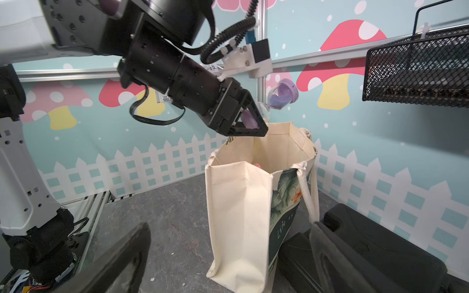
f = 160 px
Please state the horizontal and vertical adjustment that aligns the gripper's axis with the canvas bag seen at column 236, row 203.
Right: 0.7 centimetres and down: 12.6 centimetres.

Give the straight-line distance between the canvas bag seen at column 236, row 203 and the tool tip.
~19.4 centimetres.

